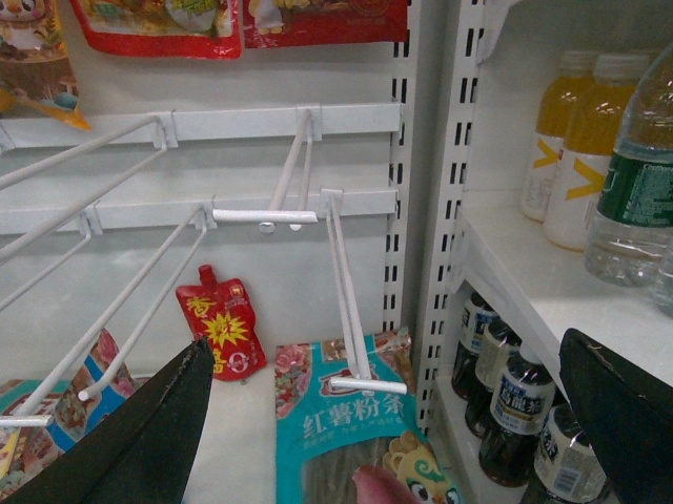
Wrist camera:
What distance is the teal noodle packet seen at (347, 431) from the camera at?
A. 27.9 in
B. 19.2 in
B
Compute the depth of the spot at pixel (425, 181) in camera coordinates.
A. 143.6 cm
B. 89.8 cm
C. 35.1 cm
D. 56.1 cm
D
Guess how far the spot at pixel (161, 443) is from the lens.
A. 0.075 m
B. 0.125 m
A
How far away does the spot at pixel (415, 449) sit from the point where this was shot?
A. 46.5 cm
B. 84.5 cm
A
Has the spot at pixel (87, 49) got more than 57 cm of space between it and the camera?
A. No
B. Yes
A
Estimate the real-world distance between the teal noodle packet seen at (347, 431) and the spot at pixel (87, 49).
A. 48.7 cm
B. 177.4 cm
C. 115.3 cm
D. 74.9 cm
A
